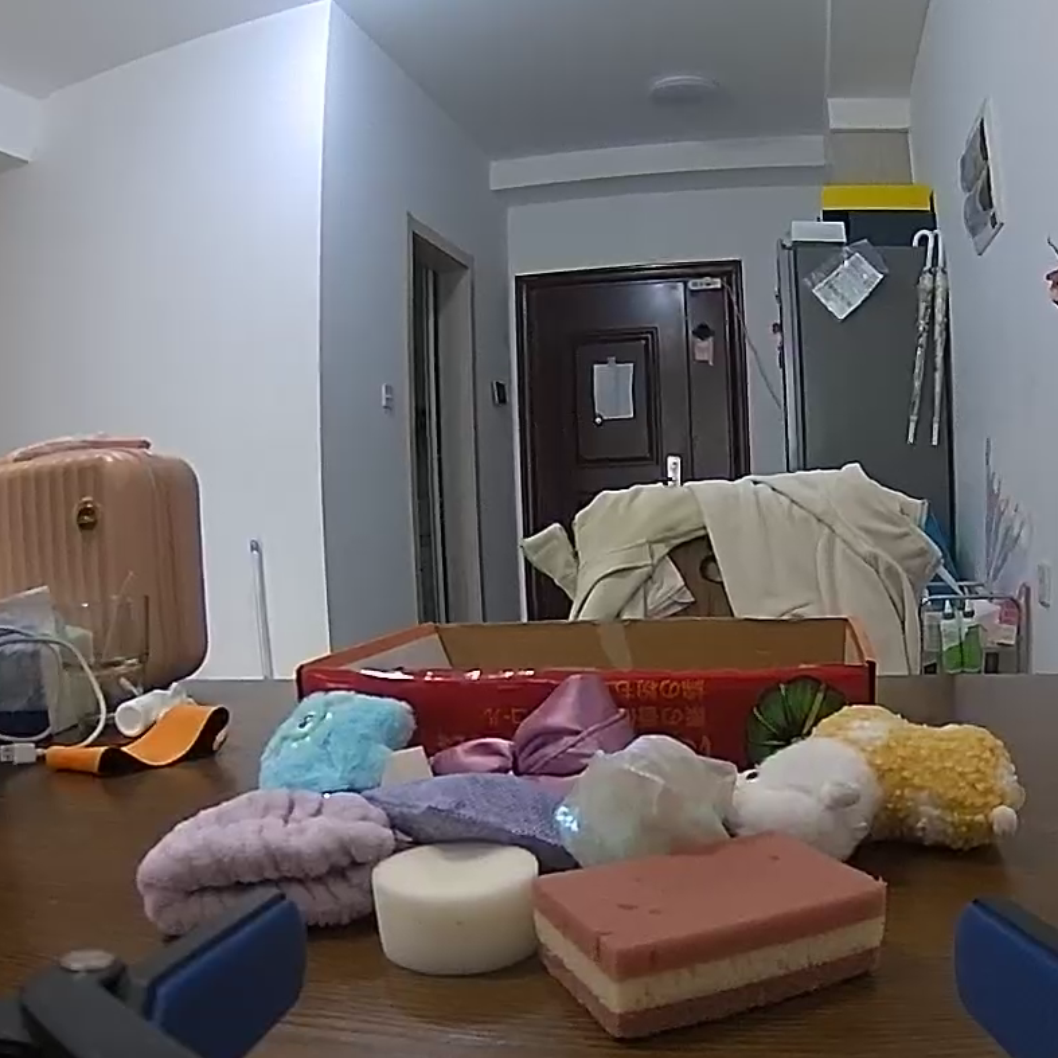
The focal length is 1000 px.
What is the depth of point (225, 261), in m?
2.93
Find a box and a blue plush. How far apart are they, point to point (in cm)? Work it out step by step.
Box: at (738, 688), depth: about 51.7 cm
Blue plush: at (335, 742), depth: about 49.6 cm
Difference across the image: about 20.9 cm
Depth difference = 51.7 - 49.6 = 2.1 cm
Total distance = sqrt(difference across the image^2 + depth difference^2) = sqrt(20.9^2 + 2.1^2) = 21.0 cm
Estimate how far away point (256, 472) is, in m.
3.04
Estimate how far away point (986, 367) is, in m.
2.49
